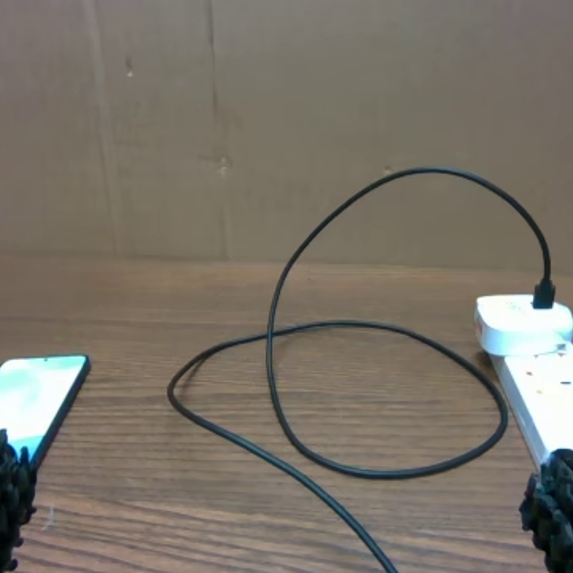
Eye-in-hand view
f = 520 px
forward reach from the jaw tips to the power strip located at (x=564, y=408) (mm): 207
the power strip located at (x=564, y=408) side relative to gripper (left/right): right
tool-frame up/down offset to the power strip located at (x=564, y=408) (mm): down: 146
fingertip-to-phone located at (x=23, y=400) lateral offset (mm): left: 208
